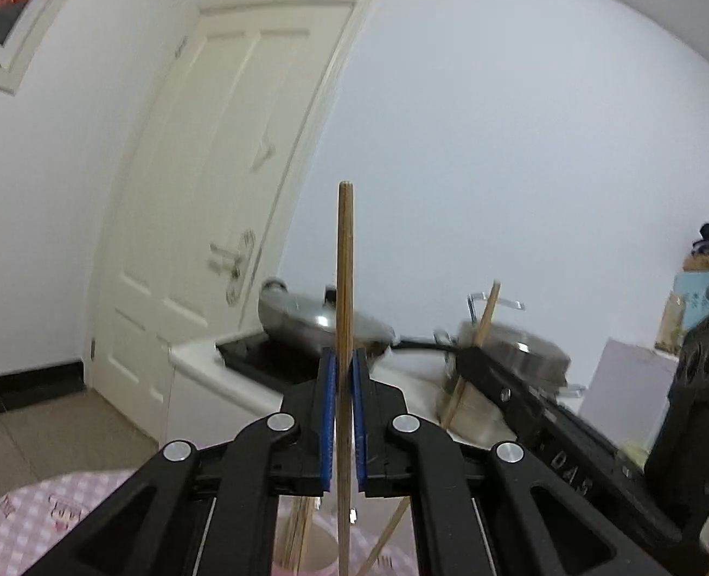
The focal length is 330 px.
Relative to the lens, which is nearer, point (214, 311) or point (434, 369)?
point (434, 369)

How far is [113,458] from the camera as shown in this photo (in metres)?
0.98

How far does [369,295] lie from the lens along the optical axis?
0.99 meters

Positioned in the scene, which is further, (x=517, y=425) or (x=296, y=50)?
(x=296, y=50)

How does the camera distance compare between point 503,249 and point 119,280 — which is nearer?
point 503,249

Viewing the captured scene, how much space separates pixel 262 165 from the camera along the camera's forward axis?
3.446 ft

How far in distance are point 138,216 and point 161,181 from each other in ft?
0.61

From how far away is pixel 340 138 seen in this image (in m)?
1.00

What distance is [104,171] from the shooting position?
1.15 metres

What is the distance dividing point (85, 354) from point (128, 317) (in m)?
0.45

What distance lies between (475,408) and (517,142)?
2.568 feet

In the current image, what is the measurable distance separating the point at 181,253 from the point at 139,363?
1.774 ft

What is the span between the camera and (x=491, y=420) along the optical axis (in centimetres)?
57.9

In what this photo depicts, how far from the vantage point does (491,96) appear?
0.89 meters

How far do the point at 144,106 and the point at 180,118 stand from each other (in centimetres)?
28.4

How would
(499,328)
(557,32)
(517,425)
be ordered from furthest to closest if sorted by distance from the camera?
(557,32)
(499,328)
(517,425)

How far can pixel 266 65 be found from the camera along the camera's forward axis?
104.9 centimetres

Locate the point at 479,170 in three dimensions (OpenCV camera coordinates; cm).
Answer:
(37.6, -34.6, 91.1)

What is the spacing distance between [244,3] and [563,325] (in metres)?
1.82

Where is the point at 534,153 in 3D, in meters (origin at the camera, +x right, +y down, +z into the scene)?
(0.560, -0.407, 0.871)

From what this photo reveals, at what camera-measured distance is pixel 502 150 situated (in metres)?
0.89

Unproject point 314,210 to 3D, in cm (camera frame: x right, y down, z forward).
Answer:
(-12.4, -24.1, 102.1)

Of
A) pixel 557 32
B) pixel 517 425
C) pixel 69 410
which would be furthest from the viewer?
pixel 69 410
